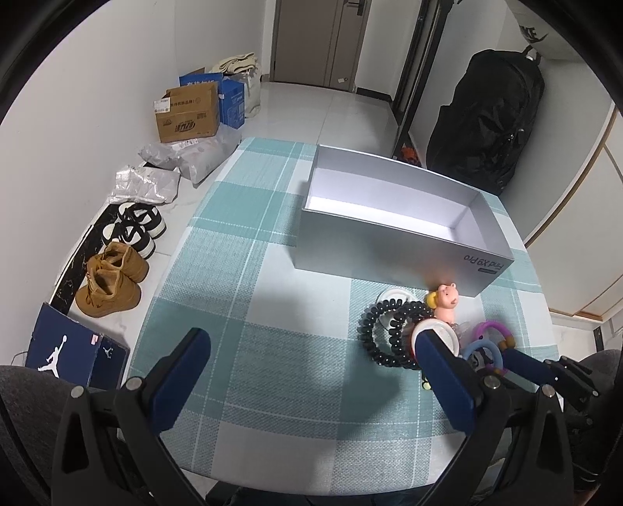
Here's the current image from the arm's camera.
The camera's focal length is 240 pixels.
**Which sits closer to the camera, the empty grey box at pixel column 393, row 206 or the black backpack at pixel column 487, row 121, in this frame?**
empty grey box

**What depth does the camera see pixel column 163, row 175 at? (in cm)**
76.9

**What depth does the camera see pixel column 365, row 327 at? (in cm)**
16.6

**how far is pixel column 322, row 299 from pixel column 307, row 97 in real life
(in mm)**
2069

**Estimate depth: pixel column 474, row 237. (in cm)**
21.1

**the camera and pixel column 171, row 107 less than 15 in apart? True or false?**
false

